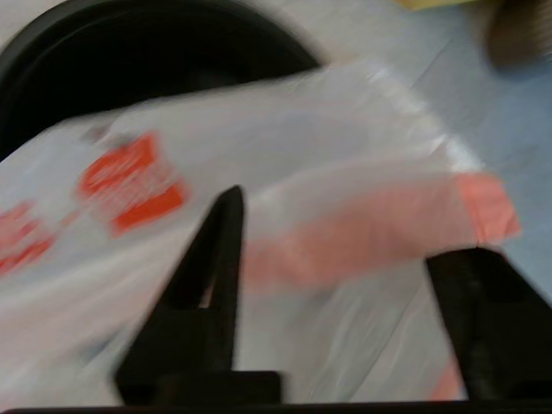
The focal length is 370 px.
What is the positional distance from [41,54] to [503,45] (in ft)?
2.020

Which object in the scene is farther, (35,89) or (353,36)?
(353,36)

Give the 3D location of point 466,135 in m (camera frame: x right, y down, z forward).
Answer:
(0.328, -0.123, 0.637)

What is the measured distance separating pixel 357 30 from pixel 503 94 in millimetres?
291

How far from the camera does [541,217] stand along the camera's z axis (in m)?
0.683

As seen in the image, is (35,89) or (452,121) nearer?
(35,89)

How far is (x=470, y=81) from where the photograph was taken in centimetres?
63.0

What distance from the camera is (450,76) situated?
622 millimetres

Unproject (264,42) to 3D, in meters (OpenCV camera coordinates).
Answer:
(-0.009, -0.128, 0.295)

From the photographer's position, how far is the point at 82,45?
0.972 ft

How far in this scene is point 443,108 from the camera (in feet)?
2.049

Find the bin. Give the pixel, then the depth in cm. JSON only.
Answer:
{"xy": [116, 64], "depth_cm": 33.8}

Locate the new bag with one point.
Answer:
(283,173)

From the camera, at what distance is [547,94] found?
66.3 centimetres

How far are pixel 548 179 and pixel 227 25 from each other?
675mm

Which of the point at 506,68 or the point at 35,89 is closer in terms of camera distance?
the point at 35,89

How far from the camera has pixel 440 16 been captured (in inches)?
23.98

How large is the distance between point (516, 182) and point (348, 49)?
392 mm

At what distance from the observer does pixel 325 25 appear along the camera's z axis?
57.0cm
